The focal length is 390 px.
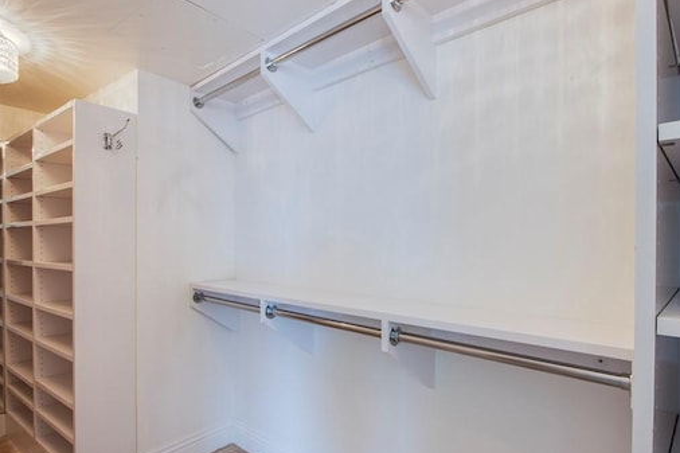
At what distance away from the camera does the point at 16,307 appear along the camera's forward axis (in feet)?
8.40

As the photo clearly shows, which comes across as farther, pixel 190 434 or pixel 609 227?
pixel 190 434

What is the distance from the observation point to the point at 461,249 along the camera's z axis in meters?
1.55

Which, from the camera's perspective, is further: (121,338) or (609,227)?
(121,338)

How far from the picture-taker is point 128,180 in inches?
85.3

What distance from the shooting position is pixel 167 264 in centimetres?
232

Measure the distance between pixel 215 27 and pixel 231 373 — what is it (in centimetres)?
206

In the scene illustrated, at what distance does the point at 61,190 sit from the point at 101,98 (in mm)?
736

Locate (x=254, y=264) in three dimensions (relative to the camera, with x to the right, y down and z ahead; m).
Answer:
(-0.54, 0.24, 2.49)

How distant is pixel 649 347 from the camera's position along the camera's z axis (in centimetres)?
73

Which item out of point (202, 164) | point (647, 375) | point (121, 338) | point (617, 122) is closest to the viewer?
point (647, 375)

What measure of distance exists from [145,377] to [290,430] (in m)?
0.89

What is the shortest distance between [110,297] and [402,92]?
182cm

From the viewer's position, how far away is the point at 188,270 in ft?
7.97

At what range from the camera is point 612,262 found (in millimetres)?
1239

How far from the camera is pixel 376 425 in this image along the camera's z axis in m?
1.83

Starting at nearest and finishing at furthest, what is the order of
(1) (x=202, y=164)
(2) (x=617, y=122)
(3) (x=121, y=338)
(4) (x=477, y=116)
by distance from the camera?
(2) (x=617, y=122), (4) (x=477, y=116), (3) (x=121, y=338), (1) (x=202, y=164)

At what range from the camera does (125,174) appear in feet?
7.07

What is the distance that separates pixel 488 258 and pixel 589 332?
44 centimetres

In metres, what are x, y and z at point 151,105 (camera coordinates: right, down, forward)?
(-1.09, -0.70, 2.28)

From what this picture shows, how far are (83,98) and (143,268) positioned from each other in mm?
1296

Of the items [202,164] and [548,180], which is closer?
[548,180]

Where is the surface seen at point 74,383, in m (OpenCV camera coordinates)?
(-1.34, 0.80, 1.93)
